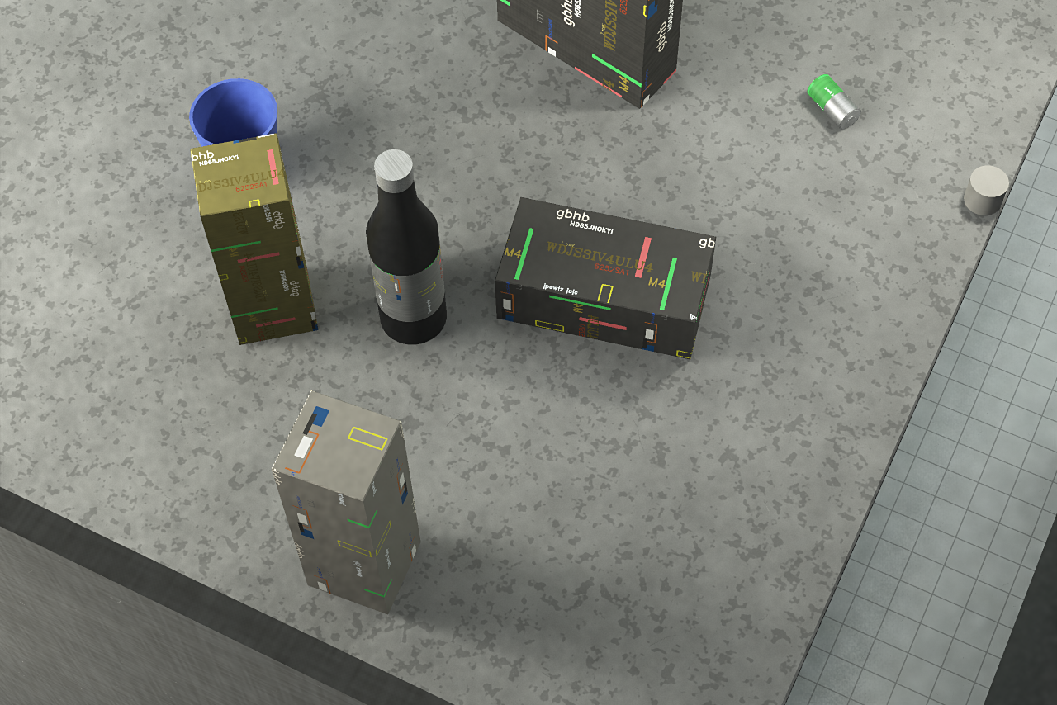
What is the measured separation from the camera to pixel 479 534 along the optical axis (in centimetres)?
149.8

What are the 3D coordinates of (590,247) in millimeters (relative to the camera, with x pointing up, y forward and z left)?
(92, 1559, -54)

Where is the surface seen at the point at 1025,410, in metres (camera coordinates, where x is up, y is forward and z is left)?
(-0.082, 2.527, -0.701)

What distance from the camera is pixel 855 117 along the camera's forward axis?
1.693 meters

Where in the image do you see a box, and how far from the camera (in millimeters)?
[348,500], 1281 millimeters

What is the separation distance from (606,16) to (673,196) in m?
0.177

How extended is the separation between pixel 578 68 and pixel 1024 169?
122.4 centimetres

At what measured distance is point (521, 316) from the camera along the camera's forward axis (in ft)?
5.205

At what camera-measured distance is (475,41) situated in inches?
69.19

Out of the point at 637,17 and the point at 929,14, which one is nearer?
the point at 637,17

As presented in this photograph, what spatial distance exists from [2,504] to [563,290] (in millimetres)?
649

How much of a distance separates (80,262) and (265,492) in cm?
29.7

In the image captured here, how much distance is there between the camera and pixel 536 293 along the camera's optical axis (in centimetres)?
154.6

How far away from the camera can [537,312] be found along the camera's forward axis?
5.160ft

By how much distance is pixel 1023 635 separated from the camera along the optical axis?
216.4cm

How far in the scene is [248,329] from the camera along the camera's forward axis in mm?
1571

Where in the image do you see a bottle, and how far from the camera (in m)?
(405, 255), 1.465 m

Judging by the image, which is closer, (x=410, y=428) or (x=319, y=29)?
(x=410, y=428)
